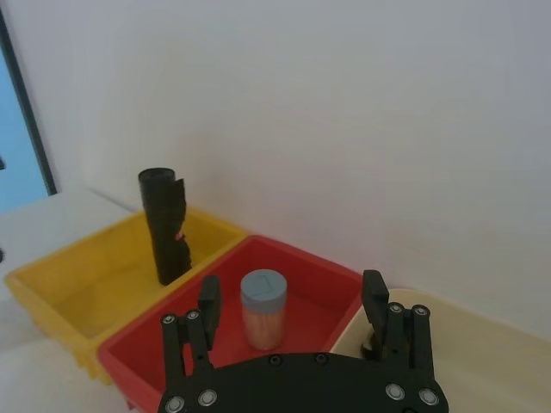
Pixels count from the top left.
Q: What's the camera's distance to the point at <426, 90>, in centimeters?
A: 28.3 cm.
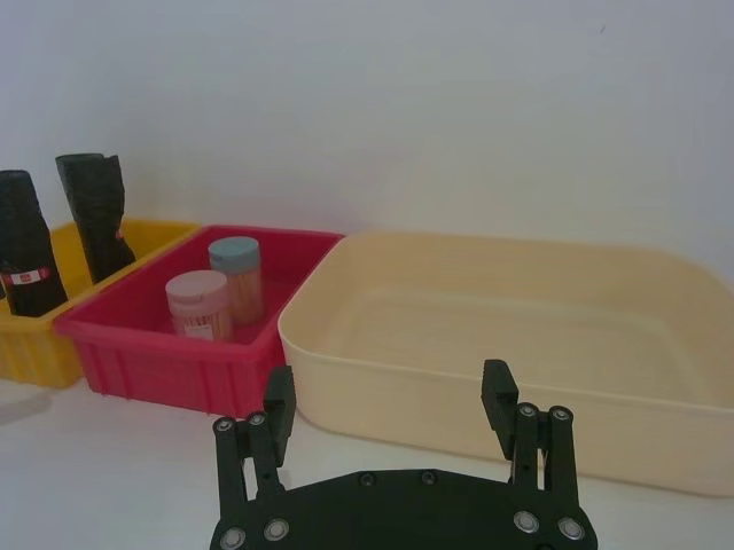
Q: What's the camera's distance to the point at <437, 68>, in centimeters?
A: 43.0 cm.
